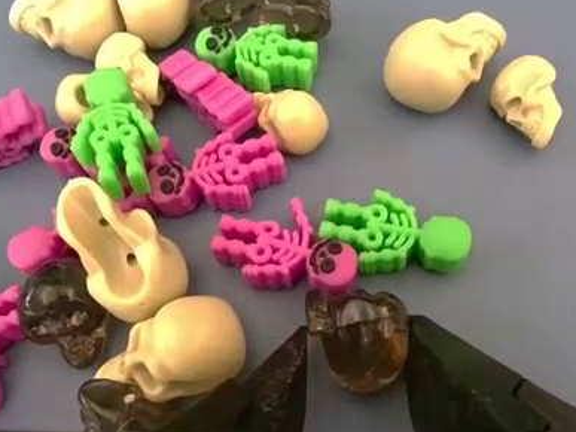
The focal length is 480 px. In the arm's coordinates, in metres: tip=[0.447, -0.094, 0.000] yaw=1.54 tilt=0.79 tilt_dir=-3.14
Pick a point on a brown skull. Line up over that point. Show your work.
Brown skull: at (360, 338)
Where the gripper would land: (342, 341)
Gap right in the picture ≈ 0.003 m
Gap up in the picture ≈ -0.004 m
Picture right, in the arm's axes = (cos(yaw), sin(yaw)) = (cos(1.54), sin(1.54)) = (0.031, 1.000)
Picture up, in the arm's axes = (-sin(yaw), cos(yaw)) = (-1.000, 0.031)
Move = gap right × picture right + gap up × picture up = 0.003 × (0.031, 1.000) + (-0.004) × (-1.000, 0.031) = (0.004, 0.003) m
New position = tip + move = (0.447, -0.094) + (0.004, 0.003) = (0.451, -0.091) m
Distance to move = √(0.004² + 0.003²) = 0.005 m
Lined up to begin with (within 0.02 m)? 0.005 < 0.02, so yes
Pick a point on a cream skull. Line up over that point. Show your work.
Cream skull: at (177, 349)
Where the gripper would land: (342, 341)
Gap right in the picture ≈ -0.034 m
Gap up in the picture ≈ -0.005 m
Picture right, in the arm's axes = (cos(yaw), sin(yaw)) = (cos(1.54), sin(1.54)) = (0.031, 1.000)
Picture up, in the arm's axes = (-sin(yaw), cos(yaw)) = (-1.000, 0.031)
Move = gap right × picture right + gap up × picture up = -0.034 × (0.031, 1.000) + (-0.005) × (-1.000, 0.031) = (0.004, -0.034) m
New position = tip + move = (0.447, -0.094) + (0.004, -0.034) = (0.451, -0.128) m
Distance to move = √(0.004² + (-0.034)²) = 0.034 m
Lined up to begin with (within 0.02 m)? 0.034 ≥ 0.02, so no
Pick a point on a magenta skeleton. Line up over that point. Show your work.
Magenta skeleton: at (271, 249)
Where the gripper would land: (342, 341)
Gap right in the picture ≈ -0.016 m
Gap up in the picture ≈ 0.020 m
Picture right, in the arm's axes = (cos(yaw), sin(yaw)) = (cos(1.54), sin(1.54)) = (0.031, 1.000)
Picture up, in the arm's axes = (-sin(yaw), cos(yaw)) = (-1.000, 0.031)
Move = gap right × picture right + gap up × picture up = -0.016 × (0.031, 1.000) + 0.020 × (-1.000, 0.031) = (-0.020, -0.015) m
New position = tip + move = (0.447, -0.094) + (-0.020, -0.015) = (0.427, -0.109) m
Distance to move = √((-0.020)² + (-0.015)²) = 0.025 m
Lined up to begin with (within 0.02 m)? 0.025 ≥ 0.02, so no
